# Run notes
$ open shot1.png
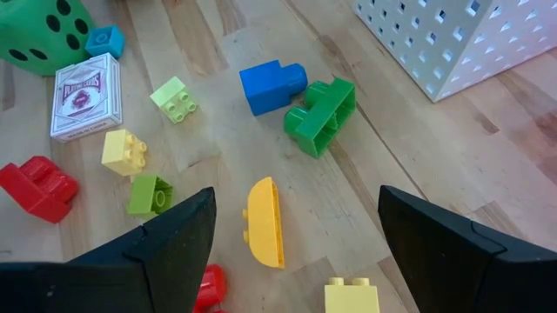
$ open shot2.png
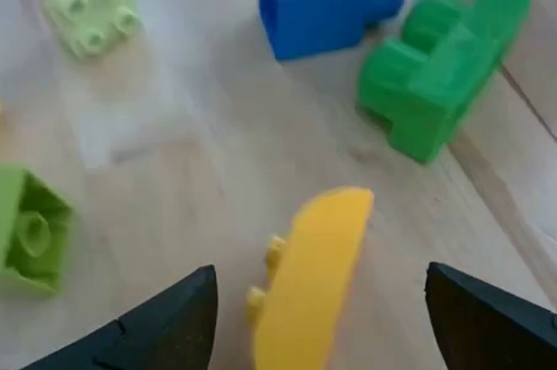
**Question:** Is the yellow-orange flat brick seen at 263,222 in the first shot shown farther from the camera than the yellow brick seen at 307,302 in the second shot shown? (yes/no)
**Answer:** Yes.

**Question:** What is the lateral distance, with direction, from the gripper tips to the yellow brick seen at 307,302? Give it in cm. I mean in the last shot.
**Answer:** left by 0.7

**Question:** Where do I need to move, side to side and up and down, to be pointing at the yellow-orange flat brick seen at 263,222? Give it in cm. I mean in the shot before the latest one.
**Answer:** left by 2.1, then down by 5.9

